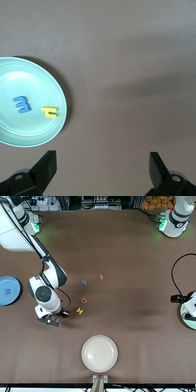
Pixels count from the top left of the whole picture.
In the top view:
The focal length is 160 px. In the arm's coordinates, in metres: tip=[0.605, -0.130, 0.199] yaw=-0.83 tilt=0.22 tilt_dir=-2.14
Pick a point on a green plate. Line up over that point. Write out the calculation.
Green plate: at (5, 137)
Going straight down, the gripper lands at: (103, 100)
Error right in the picture ~ -0.224 m
Error up in the picture ~ -0.074 m
Picture right, in the arm's axes = (cos(yaw), sin(yaw)) = (cos(-0.83), sin(-0.83)) = (0.675, -0.738)
Picture up, in the arm's axes = (-sin(yaw), cos(yaw)) = (0.738, 0.675)
Move = error right * picture right + error up * picture up = -0.224 * (0.675, -0.738) + (-0.074) * (0.738, 0.675) = (-0.206, 0.115) m
Target = tip + move = (0.605, -0.130) + (-0.206, 0.115) = (0.399, -0.015) m
Length of the move = sqrt((-0.206)**2 + 0.115**2) = 0.236 m
Lined up already (within 0.02 m)? 0.236 >= 0.02, so no
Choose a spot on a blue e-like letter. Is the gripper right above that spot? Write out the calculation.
Blue e-like letter: at (21, 105)
Going straight down, the gripper lands at: (103, 100)
Error right in the picture ~ -0.176 m
Error up in the picture ~ 0.000 m
Picture right, in the arm's axes = (cos(yaw), sin(yaw)) = (cos(-0.83), sin(-0.83)) = (0.675, -0.738)
Picture up, in the arm's axes = (-sin(yaw), cos(yaw)) = (0.738, 0.675)
Move = error right * picture right + error up * picture up = -0.176 * (0.675, -0.738) + 0.000 * (0.738, 0.675) = (-0.119, 0.130) m
Target = tip + move = (0.605, -0.130) + (-0.119, 0.130) = (0.486, 0.000) m
Length of the move = sqrt((-0.119)**2 + 0.130**2) = 0.176 m
Lined up (within 0.02 m)? 0.176 >= 0.02, so no
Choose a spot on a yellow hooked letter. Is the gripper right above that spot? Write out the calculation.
Yellow hooked letter: at (49, 111)
Going straight down, the gripper lands at: (103, 100)
Error right in the picture ~ -0.120 m
Error up in the picture ~ -0.018 m
Picture right, in the arm's axes = (cos(yaw), sin(yaw)) = (cos(-0.83), sin(-0.83)) = (0.675, -0.738)
Picture up, in the arm's axes = (-sin(yaw), cos(yaw)) = (0.738, 0.675)
Move = error right * picture right + error up * picture up = -0.120 * (0.675, -0.738) + (-0.018) * (0.738, 0.675) = (-0.094, 0.076) m
Target = tip + move = (0.605, -0.130) + (-0.094, 0.076) = (0.511, -0.054) m
Length of the move = sqrt((-0.094)**2 + 0.076**2) = 0.121 m
Lined up (within 0.02 m)? 0.121 >= 0.02, so no
